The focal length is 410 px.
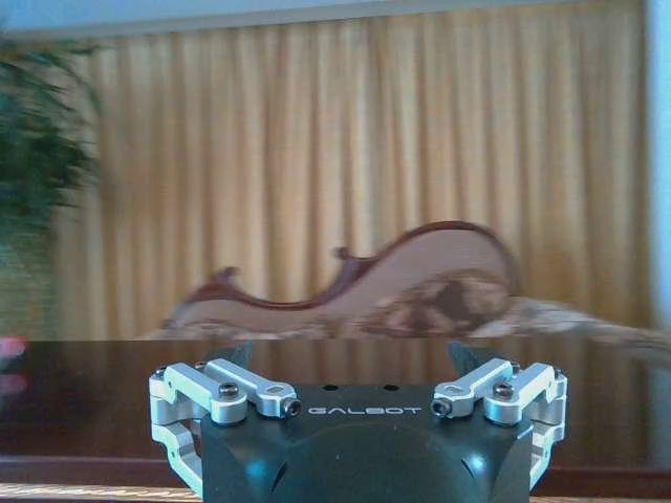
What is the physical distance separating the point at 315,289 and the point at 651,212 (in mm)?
2016

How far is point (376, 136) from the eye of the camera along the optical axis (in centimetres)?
249.1

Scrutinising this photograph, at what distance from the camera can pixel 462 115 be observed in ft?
8.082

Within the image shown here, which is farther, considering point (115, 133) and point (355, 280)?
point (115, 133)

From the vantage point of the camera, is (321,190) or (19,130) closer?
(19,130)

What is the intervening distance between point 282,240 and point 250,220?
0.238m

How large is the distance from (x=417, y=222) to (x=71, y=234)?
219.9 centimetres

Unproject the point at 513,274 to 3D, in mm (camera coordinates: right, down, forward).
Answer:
(838, 90, 1887)

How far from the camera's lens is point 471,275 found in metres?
1.681

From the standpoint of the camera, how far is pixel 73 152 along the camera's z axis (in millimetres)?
2029

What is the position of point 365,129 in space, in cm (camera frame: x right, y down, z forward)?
(20.5, -75.3, 246.8)

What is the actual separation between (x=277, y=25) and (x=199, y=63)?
537 millimetres

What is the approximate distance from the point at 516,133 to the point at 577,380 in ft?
7.368

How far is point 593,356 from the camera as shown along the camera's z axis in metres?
0.617

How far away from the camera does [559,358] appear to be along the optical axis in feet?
2.029

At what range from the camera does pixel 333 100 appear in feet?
8.183

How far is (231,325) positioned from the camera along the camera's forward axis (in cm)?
181.4

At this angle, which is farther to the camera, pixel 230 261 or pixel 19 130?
pixel 230 261

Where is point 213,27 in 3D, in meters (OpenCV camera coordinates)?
(-0.732, -1.410, 2.528)

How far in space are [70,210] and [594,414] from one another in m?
2.942

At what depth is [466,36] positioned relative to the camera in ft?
8.050
